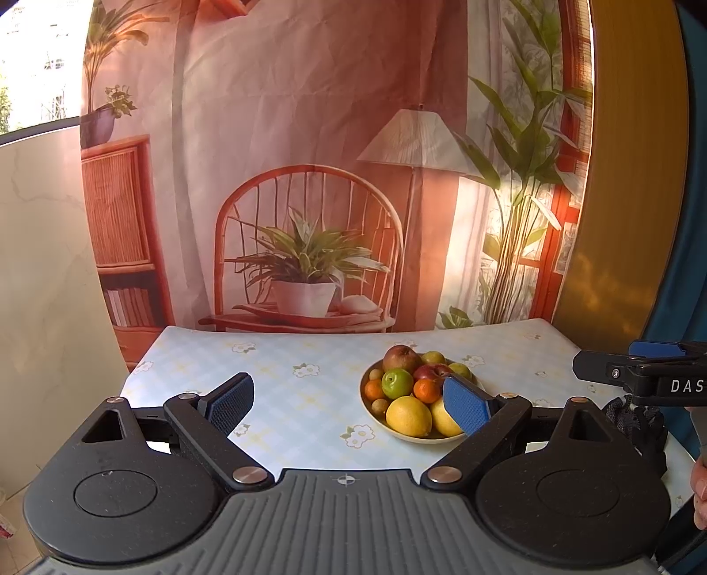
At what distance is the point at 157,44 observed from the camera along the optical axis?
433 millimetres

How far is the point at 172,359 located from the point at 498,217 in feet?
2.478

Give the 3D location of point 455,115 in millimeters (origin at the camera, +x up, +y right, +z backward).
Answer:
(377, 223, -576)

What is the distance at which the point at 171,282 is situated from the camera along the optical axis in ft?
2.212

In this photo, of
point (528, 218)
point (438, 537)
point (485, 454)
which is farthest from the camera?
point (528, 218)

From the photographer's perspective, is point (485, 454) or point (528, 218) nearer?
point (485, 454)

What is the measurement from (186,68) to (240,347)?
0.565 meters

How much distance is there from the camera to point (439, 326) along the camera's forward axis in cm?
82.3

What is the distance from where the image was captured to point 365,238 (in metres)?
0.683

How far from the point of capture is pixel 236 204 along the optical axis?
0.622 m

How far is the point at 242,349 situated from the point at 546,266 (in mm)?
772

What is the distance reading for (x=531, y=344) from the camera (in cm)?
62.8

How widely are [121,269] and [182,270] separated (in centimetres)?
16.3

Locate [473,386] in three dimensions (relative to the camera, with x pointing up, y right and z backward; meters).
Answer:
(-0.036, 0.052, -0.126)

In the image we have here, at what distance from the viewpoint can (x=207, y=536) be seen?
4.1 cm

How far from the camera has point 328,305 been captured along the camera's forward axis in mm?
740

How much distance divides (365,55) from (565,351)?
73.5 centimetres

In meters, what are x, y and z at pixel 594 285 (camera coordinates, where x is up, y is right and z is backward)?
(0.039, 0.697, -0.738)

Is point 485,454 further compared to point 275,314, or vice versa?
point 275,314

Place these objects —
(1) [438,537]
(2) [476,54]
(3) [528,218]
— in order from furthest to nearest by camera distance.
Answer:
(3) [528,218]
(2) [476,54]
(1) [438,537]

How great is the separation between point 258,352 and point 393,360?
0.811 feet

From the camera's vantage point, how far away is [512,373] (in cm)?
54.4

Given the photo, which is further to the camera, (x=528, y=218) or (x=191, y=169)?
(x=528, y=218)
